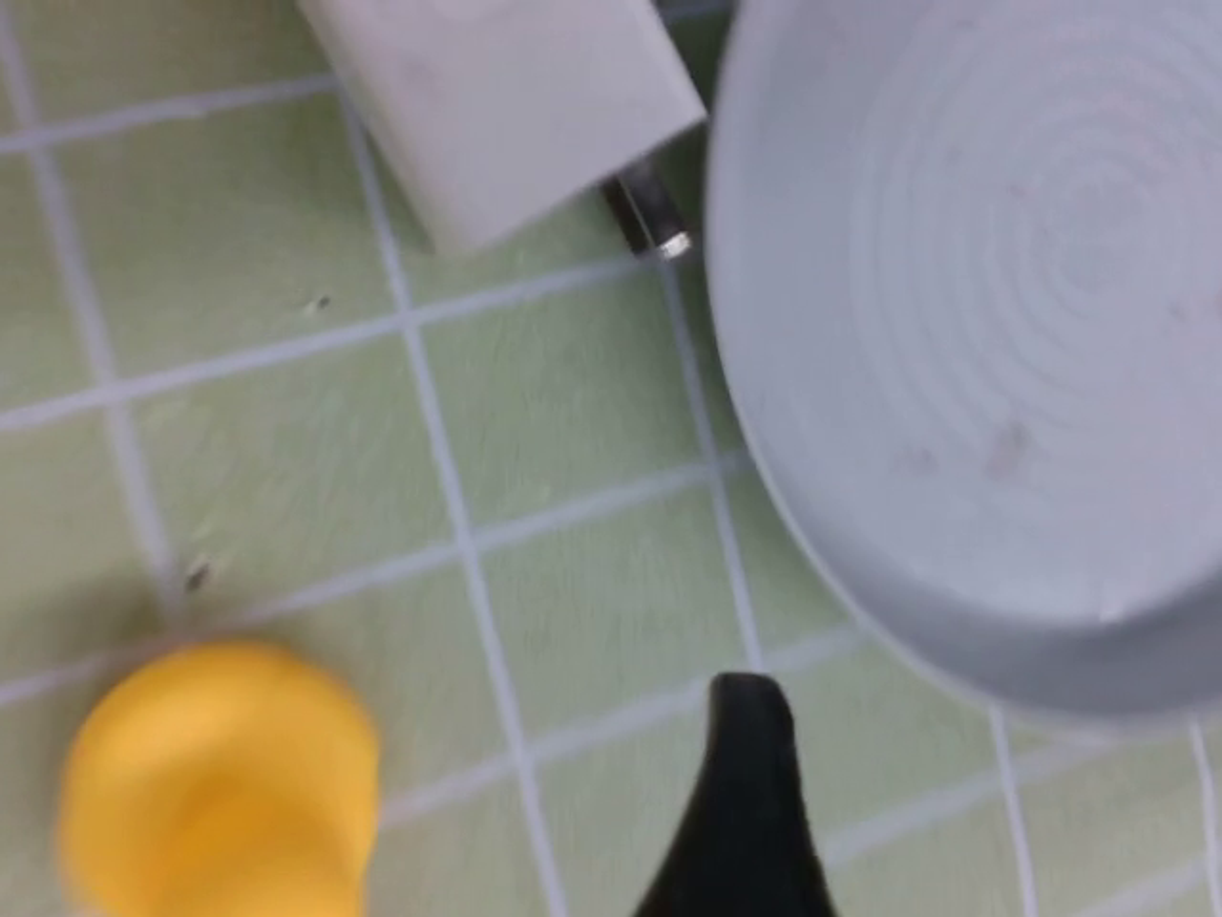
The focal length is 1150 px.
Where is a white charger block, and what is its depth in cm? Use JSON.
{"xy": [503, 106], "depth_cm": 17.6}
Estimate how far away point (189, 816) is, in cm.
15.7
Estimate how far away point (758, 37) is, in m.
0.216
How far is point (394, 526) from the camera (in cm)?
20.0
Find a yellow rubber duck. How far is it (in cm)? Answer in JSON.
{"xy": [222, 772], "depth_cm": 16.0}
